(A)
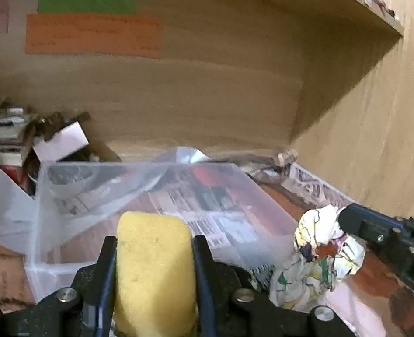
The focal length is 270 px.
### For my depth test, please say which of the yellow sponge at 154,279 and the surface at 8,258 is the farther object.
Between the yellow sponge at 154,279 and the surface at 8,258, the object deeper in the scene is the surface at 8,258.

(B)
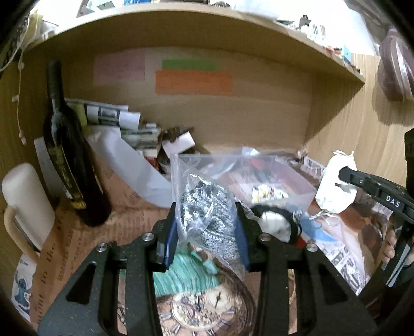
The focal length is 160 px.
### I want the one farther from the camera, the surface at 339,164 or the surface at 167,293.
Measured from the camera, the farther of the surface at 339,164 and the surface at 167,293 is the surface at 339,164.

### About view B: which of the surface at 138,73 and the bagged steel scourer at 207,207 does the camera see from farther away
When the surface at 138,73 and the bagged steel scourer at 207,207 are compared by camera distance, the farther is the surface at 138,73.

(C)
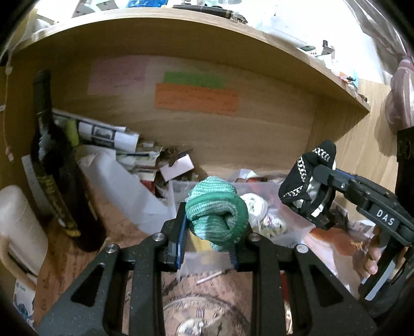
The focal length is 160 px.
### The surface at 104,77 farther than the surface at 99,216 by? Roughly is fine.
With the surface at 99,216 set to zero depth, the surface at 104,77 sits at 0.04 m.

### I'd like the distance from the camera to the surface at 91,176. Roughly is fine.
Relative to the camera, the surface at 91,176 sits at a depth of 0.20 m.

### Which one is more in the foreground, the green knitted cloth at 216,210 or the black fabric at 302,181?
The green knitted cloth at 216,210 and the black fabric at 302,181 differ in depth, and the closer of them is the green knitted cloth.

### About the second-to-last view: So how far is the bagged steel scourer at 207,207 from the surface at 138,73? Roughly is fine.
Taking depth into account, the bagged steel scourer at 207,207 and the surface at 138,73 are 0.38 m apart.

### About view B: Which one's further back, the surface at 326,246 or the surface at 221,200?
Ranking the surface at 326,246 and the surface at 221,200 by depth, the farther comes out as the surface at 326,246.

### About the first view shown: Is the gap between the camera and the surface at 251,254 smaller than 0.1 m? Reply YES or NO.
NO

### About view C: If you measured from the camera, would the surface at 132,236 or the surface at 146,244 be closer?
Comparing how far the surface at 132,236 and the surface at 146,244 are from the camera, the nearer is the surface at 146,244.

